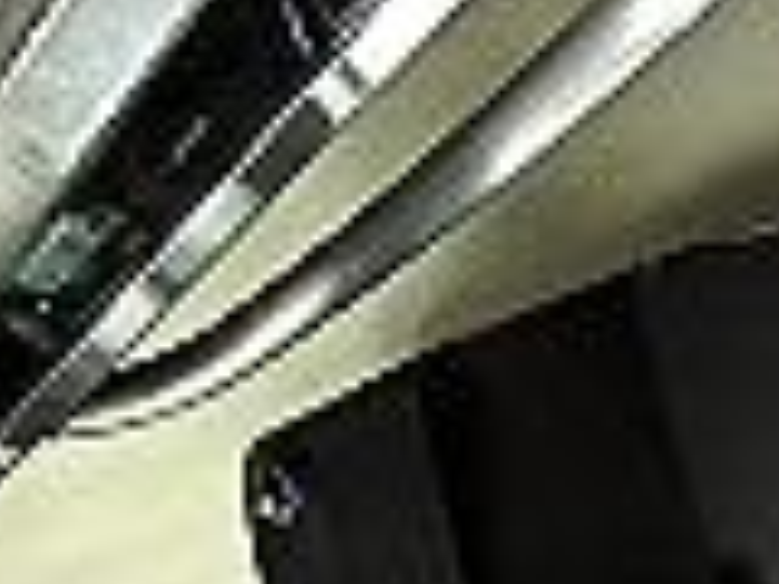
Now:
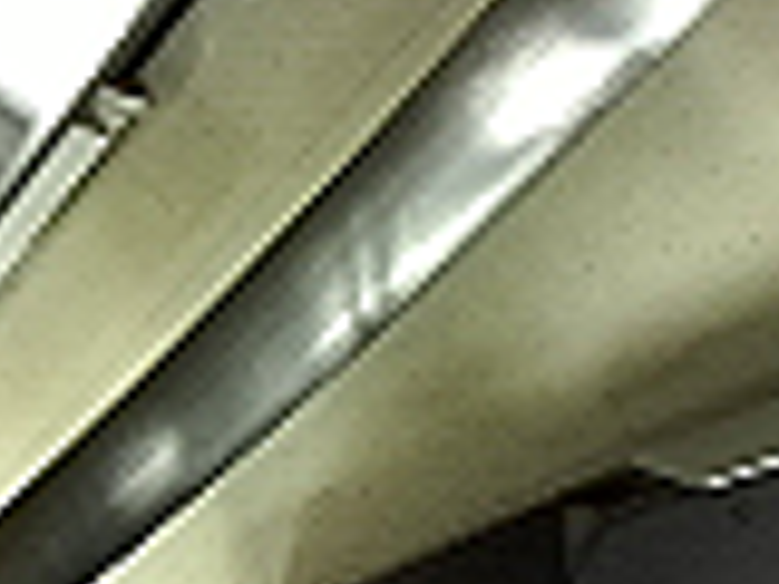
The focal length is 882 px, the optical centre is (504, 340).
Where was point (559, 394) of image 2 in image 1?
[658, 201]
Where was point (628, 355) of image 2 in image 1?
[720, 169]
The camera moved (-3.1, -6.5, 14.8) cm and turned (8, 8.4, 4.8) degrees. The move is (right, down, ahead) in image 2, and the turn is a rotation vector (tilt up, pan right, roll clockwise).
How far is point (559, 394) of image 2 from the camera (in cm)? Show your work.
Match in image 1: (658, 201)
Lens distortion: small
Corrected for the turn = (658, 201) rotated by (-8, -8.4, -4.8) degrees = (519, 320)
Disparity in y = 320 − 394 = -74 px
Pixels from centre = 320 − 340 = -20 px
Depth = (focal length × move down − pixels from centre × move ahead) ÷ disparity = (882 × (-6.5) − (-20) × 14.8) ÷ (-74) = (-5733 − (-296)) ÷ (-74) = -5437 ÷ (-74) = 73.5 cm
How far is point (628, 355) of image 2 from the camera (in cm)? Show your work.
Match in image 1: (720, 169)
Lens distortion: small
Corrected for the turn = (720, 169) rotated by (-8, -8.4, -4.8) degrees = (575, 285)
Disparity in y = 285 − 355 = -70 px
Pixels from centre = 285 − 340 = -55 px
Depth = (focal length × move down − pixels from centre × move ahead) ÷ disparity = (882 × (-6.5) − (-55) × 14.8) ÷ (-70) = (-5733 − (-814)) ÷ (-70) = -4919 ÷ (-70) = 70.3 cm
